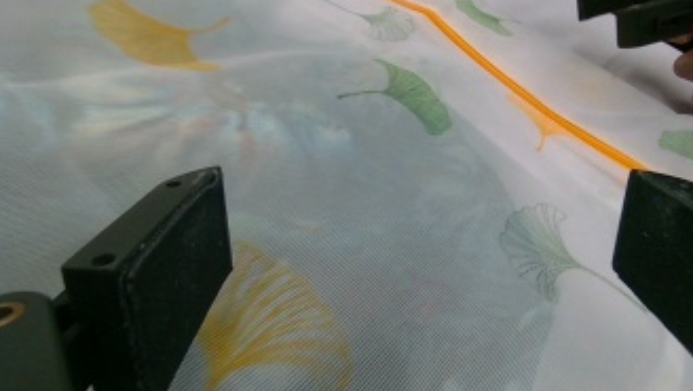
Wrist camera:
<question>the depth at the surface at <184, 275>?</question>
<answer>Roughly 0.092m from the viewpoint.</answer>
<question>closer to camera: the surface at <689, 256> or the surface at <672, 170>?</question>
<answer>It looks like the surface at <689, 256> is nearer.</answer>
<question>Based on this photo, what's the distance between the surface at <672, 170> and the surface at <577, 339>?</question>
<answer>I get 0.169m.</answer>
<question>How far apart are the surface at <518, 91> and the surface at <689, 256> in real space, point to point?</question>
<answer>I get 0.230m.</answer>
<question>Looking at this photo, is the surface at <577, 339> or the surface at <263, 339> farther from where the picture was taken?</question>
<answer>The surface at <577, 339> is further away.</answer>
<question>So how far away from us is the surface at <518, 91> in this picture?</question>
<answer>0.288m.</answer>
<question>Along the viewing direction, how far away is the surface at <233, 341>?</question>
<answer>That's 0.144m.</answer>
